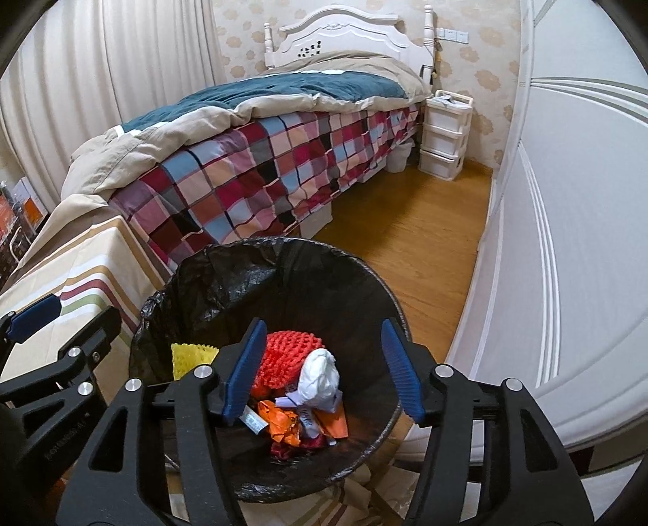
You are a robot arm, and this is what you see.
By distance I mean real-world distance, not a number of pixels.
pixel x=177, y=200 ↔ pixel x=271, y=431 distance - 444 mm
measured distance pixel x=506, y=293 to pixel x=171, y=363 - 557 mm
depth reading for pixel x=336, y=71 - 1196 mm
